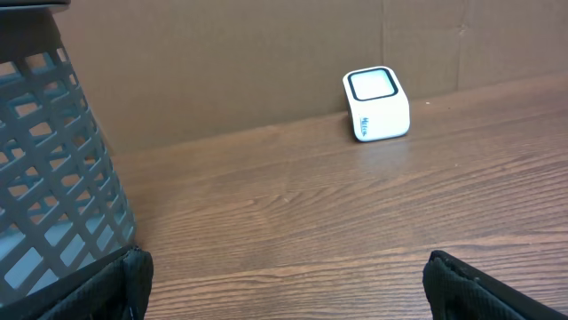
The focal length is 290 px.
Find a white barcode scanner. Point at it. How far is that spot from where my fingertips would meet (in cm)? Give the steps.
Where the fingertips would meet: at (282, 263), depth ≈ 9.5 cm
White barcode scanner: at (379, 107), depth ≈ 45.3 cm
Forward = object depth - fingertip depth = 45.3 - 9.5 = 35.8 cm
Right of the fingertips ≈ 14.9 cm
Down from the fingertips ≈ -11.9 cm
Distance = √(forward² + right² + down²) = √(35.8² + 14.9² + (-11.9)²) = 40.6 cm
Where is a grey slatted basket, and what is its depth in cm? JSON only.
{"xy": [67, 223], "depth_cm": 23.6}
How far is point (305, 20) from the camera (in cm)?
53.4
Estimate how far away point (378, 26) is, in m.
0.53
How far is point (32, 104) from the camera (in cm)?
22.5
